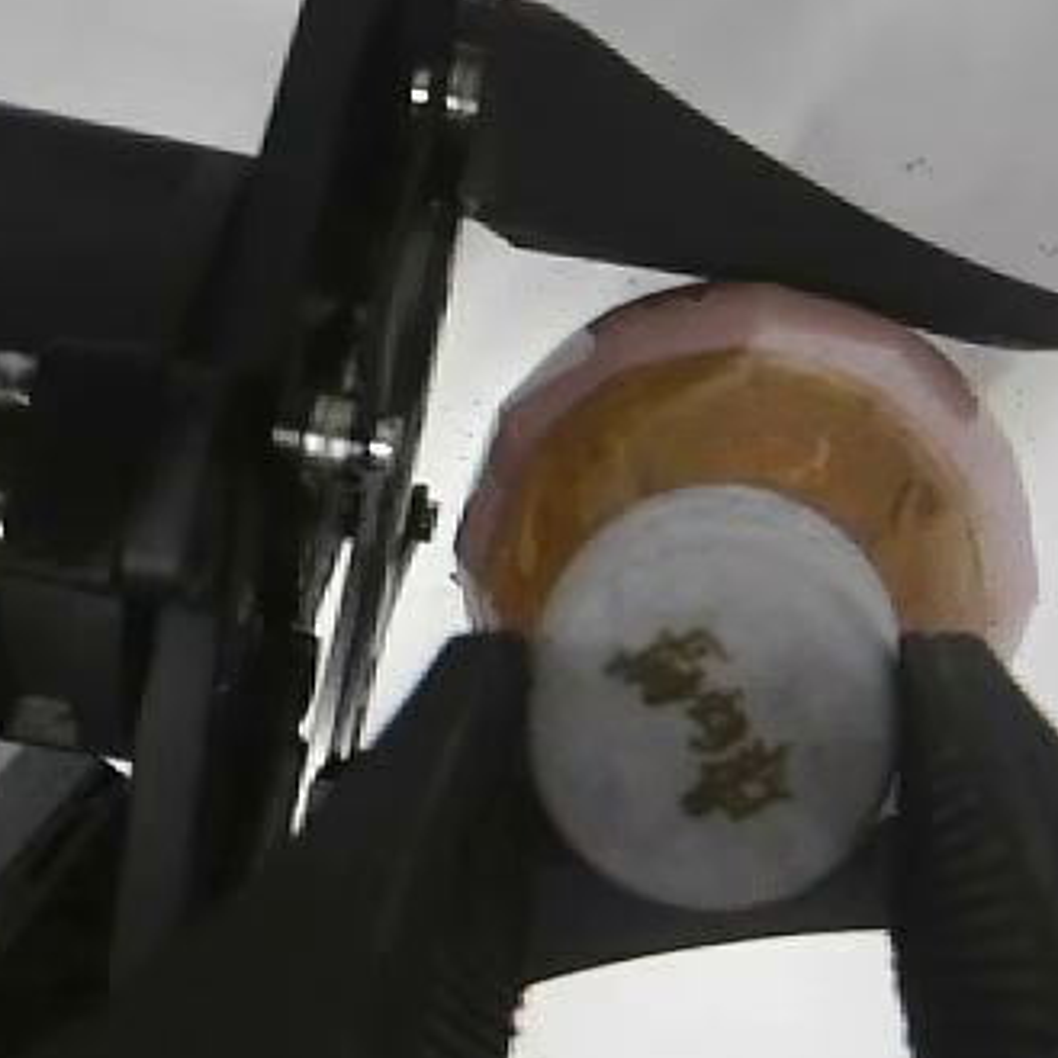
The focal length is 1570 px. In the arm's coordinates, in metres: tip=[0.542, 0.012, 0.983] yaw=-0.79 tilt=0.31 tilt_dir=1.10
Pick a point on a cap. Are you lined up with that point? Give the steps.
Cap: pixel (712, 712)
Going straight down, the gripper lands at: (719, 762)
Error right in the picture ~ 0.001 m
Error up in the picture ~ 0.009 m
Picture right, in the arm's axes = (cos(yaw), sin(yaw)) = (cos(-0.79), sin(-0.79)) = (0.704, -0.710)
Picture up, in the arm's axes = (-sin(yaw), cos(yaw)) = (0.710, 0.704)
Move = error right * picture right + error up * picture up = 0.001 * (0.704, -0.710) + 0.009 * (0.710, 0.704) = (0.007, 0.006) m
Goal = tip + move = (0.542, 0.012) + (0.007, 0.006) = (0.549, 0.018) m
Length of the move = sqrt(0.007**2 + 0.006**2) = 0.009 m
Lined up (within 0.02 m)? 0.009 < 0.02, so yes
